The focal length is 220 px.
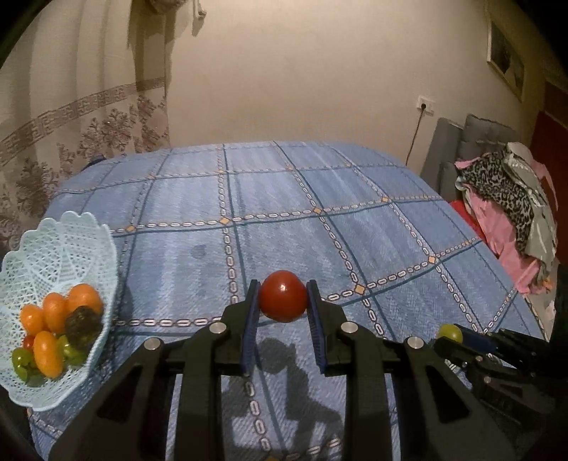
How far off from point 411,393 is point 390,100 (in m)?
1.43

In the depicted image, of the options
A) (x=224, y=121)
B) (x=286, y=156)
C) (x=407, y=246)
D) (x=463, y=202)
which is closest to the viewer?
(x=407, y=246)

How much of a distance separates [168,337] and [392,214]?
0.34m

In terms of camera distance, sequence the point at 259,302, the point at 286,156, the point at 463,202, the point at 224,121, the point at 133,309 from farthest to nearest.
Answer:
the point at 463,202, the point at 224,121, the point at 286,156, the point at 133,309, the point at 259,302

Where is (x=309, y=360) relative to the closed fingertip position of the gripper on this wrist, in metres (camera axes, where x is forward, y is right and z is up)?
(0.026, 0.023, -0.070)

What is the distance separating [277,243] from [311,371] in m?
0.15

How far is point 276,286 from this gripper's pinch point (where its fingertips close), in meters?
0.02

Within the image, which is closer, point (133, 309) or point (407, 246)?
point (133, 309)

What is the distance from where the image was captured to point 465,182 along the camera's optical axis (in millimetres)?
1040

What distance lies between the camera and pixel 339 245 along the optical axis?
0.26 meters

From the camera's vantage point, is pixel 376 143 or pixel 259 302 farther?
pixel 376 143

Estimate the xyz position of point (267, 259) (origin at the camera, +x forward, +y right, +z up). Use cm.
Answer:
(23.3, -1.6, -2.8)

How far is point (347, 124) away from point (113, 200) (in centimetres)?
119.5

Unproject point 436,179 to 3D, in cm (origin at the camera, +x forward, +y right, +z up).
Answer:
(126.7, 112.3, 39.1)

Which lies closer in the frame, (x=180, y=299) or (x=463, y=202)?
(x=180, y=299)

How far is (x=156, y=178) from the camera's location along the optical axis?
1.050 feet

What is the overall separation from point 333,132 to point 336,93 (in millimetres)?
235

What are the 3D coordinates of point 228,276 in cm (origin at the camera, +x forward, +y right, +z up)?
(21.1, -5.3, -4.3)

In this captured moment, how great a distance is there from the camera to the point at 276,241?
0.25 meters

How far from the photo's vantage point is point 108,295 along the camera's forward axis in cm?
14.6

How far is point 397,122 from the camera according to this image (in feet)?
3.65

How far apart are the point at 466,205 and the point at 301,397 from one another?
5.109ft

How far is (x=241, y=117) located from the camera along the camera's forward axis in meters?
0.98

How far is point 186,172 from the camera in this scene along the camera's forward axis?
0.35 metres

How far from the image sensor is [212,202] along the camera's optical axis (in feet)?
0.96

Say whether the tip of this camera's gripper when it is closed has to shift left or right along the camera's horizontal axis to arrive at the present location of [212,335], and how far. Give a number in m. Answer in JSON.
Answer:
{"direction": "left", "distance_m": 0.025}

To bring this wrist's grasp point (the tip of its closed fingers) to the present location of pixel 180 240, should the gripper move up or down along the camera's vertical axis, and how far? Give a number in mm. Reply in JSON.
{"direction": "up", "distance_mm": 26}
